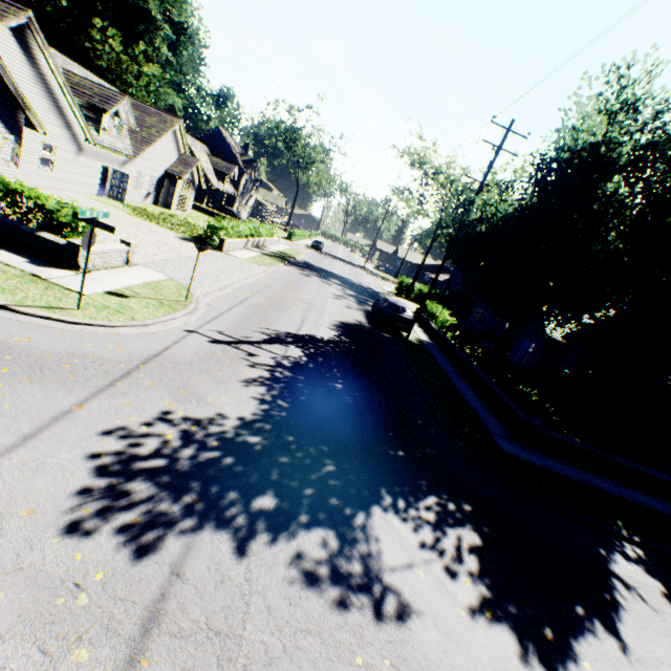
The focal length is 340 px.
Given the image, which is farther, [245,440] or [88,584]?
[245,440]

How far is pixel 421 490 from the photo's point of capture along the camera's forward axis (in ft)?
23.5

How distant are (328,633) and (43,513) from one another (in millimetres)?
3623

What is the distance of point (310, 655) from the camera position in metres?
3.67

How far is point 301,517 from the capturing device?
5.30 metres

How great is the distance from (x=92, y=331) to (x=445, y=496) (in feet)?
28.9

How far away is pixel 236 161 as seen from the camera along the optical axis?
1984 inches

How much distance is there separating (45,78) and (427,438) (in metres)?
25.3

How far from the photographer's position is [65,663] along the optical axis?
115 inches

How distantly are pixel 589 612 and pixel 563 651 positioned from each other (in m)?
1.40

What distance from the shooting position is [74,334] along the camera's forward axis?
24.3 ft

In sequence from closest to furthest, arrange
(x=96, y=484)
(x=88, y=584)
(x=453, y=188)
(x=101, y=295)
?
(x=88, y=584), (x=96, y=484), (x=101, y=295), (x=453, y=188)

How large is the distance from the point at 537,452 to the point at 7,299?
15571 millimetres

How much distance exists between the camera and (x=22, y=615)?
10.1 feet

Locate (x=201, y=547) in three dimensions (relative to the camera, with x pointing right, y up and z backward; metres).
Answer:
(-1.70, -2.70, -4.27)

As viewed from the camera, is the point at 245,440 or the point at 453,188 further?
the point at 453,188

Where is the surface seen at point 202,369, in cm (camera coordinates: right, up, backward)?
(-323, -83, -816)

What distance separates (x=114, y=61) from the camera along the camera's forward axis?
48688mm

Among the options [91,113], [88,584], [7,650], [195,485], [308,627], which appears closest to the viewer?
[7,650]

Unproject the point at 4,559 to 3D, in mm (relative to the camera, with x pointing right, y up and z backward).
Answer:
(-3353, -2269, -3400)

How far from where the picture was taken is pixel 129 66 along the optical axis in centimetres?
4994

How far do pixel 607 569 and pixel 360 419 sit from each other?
6.10 meters

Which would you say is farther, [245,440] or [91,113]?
[91,113]
